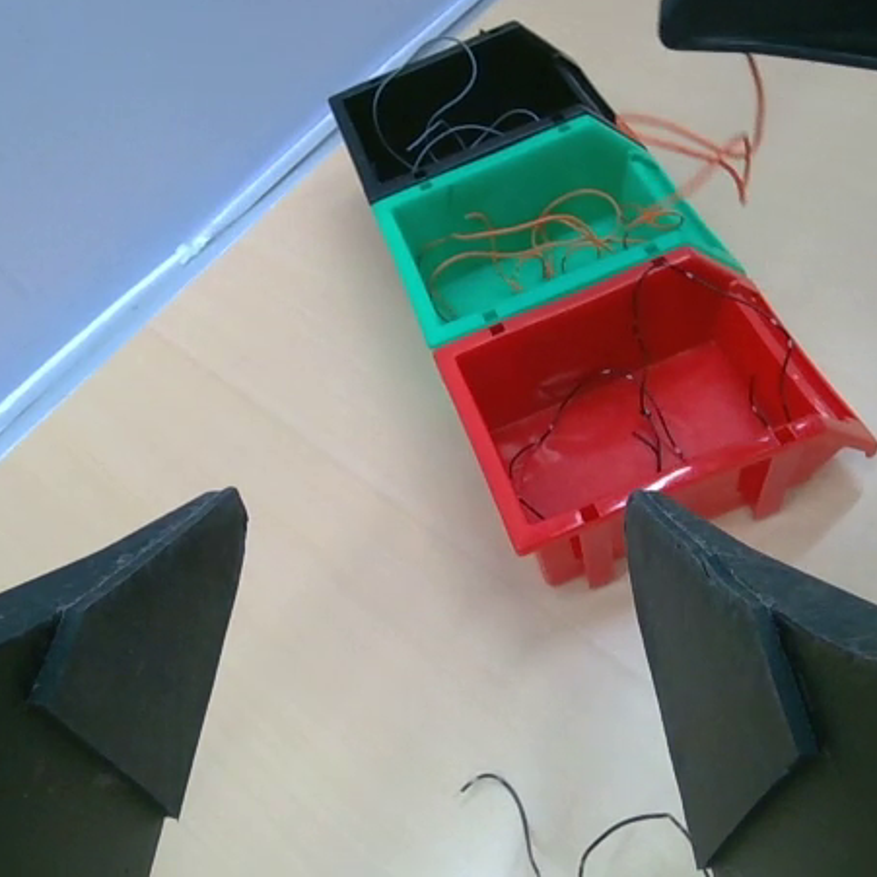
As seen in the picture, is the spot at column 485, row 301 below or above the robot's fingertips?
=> Above
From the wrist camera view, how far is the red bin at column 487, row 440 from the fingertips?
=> Approximately 0.201 m
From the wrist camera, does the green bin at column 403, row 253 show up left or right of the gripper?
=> Left
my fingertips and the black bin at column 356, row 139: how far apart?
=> Approximately 0.397 m
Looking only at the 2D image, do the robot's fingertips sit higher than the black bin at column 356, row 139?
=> No
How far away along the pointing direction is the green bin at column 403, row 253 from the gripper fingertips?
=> Approximately 0.257 m
